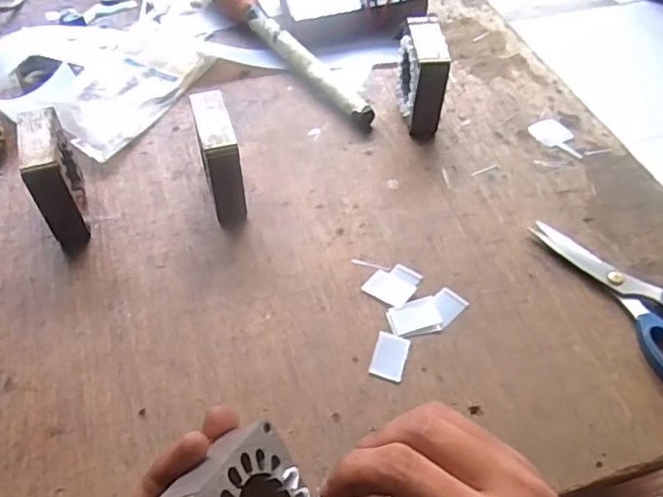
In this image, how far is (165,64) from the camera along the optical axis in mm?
590

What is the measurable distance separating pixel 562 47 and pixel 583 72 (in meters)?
0.14

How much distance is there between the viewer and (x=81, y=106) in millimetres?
517

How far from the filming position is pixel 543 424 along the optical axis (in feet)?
1.19

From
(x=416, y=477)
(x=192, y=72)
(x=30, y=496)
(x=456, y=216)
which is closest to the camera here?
(x=416, y=477)

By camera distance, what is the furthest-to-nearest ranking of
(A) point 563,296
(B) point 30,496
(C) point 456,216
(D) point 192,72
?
(D) point 192,72
(C) point 456,216
(A) point 563,296
(B) point 30,496

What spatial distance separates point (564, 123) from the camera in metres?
0.55

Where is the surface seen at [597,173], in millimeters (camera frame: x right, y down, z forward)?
(229, -64, 511)

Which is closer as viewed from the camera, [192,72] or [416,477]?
[416,477]

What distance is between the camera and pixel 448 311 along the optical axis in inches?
16.27

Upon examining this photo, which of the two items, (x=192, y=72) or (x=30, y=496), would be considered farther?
(x=192, y=72)

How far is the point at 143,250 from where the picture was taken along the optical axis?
44.9 cm

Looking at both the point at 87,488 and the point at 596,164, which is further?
the point at 596,164

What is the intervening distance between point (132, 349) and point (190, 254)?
0.09m

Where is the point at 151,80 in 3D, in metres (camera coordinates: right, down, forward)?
(-0.173, -0.160, 0.561)

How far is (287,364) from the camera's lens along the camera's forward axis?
38.7cm

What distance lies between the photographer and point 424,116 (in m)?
0.52

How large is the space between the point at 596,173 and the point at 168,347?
38.3 cm

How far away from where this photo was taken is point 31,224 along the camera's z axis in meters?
0.46

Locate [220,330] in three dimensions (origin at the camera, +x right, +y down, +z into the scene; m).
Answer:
(-0.078, 0.058, 0.404)

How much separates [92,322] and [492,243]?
304 mm

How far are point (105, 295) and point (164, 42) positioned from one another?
1.022ft

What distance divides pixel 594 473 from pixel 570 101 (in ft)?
1.21
